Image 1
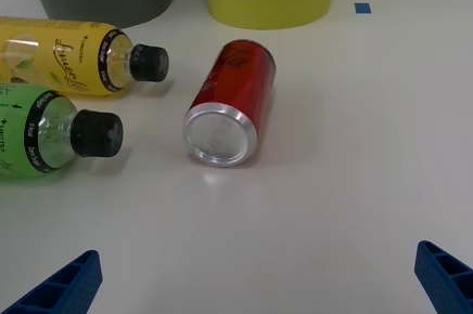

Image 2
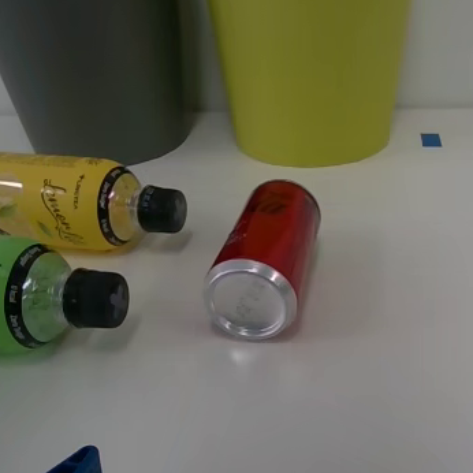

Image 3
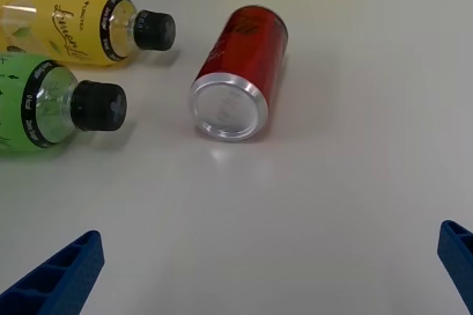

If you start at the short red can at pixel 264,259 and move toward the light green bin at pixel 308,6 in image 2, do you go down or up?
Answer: up
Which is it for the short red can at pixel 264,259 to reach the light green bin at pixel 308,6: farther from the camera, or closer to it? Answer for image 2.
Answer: farther
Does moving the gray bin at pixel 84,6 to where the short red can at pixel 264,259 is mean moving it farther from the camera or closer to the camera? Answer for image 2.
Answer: closer
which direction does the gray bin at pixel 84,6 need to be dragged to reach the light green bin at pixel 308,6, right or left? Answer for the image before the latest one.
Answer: right
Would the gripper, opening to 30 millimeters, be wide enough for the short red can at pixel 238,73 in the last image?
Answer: No.
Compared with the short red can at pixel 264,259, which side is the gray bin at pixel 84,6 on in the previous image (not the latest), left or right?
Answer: left
